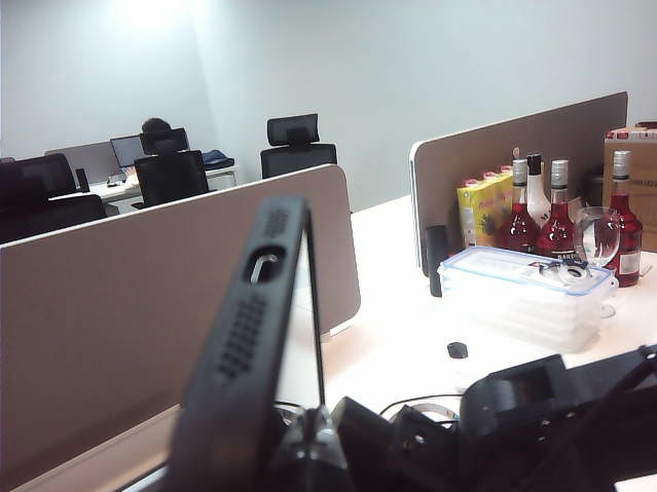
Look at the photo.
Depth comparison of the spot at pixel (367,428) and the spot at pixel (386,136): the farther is the spot at pixel (386,136).
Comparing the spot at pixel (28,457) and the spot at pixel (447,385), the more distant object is the spot at pixel (447,385).
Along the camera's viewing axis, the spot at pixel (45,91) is 412.9 centimetres out.
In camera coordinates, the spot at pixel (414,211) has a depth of 105.7 centimetres.
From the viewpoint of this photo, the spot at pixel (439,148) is 106.0 centimetres away.
